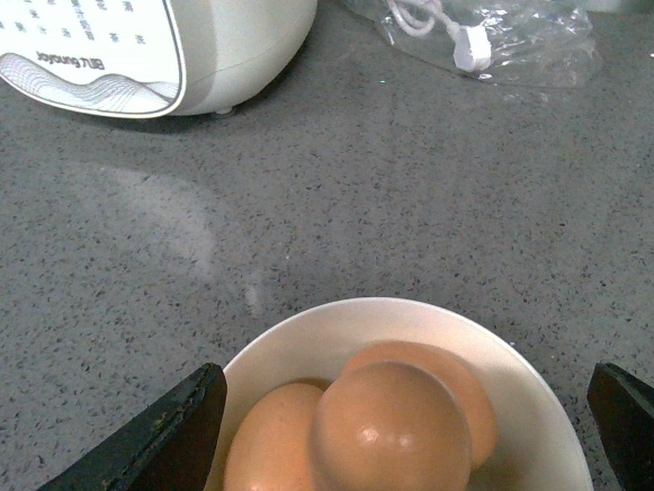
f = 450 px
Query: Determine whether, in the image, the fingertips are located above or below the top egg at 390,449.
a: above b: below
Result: a
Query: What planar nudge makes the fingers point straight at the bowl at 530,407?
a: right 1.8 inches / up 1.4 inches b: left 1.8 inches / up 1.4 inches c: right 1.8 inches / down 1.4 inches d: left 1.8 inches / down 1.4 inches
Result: c
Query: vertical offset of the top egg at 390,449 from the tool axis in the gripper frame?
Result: down 0.3 inches
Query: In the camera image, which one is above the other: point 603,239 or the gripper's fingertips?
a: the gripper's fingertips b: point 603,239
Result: b
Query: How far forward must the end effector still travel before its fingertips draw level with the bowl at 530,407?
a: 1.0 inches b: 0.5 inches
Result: a
